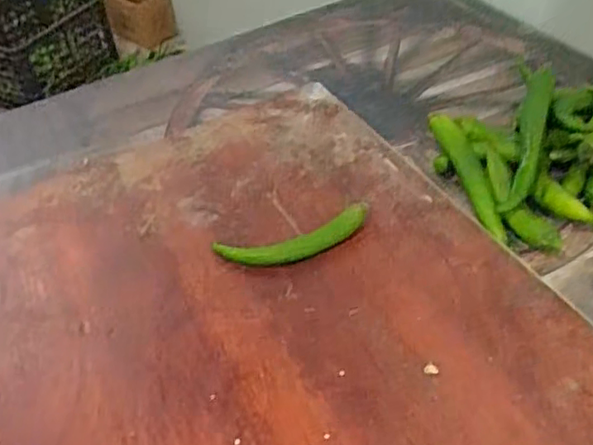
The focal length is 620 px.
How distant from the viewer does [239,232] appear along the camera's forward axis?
556 mm

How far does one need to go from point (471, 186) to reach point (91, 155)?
392mm

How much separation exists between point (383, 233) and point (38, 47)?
1.895 m

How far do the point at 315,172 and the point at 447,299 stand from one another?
0.662ft

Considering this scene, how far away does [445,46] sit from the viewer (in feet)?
2.645

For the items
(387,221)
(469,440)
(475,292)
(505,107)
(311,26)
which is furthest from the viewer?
(311,26)

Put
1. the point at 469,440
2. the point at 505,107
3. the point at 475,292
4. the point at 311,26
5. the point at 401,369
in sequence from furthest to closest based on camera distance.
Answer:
the point at 311,26 > the point at 505,107 > the point at 475,292 > the point at 401,369 > the point at 469,440

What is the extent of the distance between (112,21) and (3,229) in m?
1.767

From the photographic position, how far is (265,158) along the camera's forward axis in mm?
633

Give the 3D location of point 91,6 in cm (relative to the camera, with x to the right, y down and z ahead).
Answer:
(-70.0, -73.8, 212.2)

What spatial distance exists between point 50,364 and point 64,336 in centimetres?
2.4

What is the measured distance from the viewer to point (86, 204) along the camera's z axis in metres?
0.583

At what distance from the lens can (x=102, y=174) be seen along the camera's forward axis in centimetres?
62.0

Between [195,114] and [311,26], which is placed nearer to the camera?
[195,114]

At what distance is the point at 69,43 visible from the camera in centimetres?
208.5

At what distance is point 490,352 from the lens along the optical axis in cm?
43.7

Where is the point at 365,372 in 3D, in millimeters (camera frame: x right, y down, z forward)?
(48, 105, 434)

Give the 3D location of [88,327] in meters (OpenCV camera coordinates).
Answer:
(-0.162, 0.082, 0.483)

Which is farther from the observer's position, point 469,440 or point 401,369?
point 401,369

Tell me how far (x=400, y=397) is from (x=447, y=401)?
3.1 cm

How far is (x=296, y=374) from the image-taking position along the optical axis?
1.438ft

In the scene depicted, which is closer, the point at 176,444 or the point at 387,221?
the point at 176,444

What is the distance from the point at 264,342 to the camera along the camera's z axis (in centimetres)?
46.3
